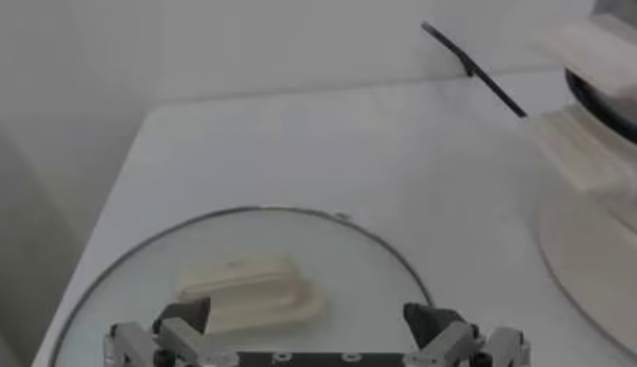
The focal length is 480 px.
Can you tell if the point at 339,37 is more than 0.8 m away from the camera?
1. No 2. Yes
1. No
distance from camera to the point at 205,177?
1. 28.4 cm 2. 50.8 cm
2. 50.8 cm
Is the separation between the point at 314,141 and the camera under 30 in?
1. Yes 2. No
1. Yes
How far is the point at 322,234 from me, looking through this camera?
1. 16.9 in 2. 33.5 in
1. 16.9 in
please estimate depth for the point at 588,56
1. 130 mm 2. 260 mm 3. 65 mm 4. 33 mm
2. 260 mm
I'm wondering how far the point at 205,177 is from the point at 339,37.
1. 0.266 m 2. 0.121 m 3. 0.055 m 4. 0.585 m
1. 0.266 m
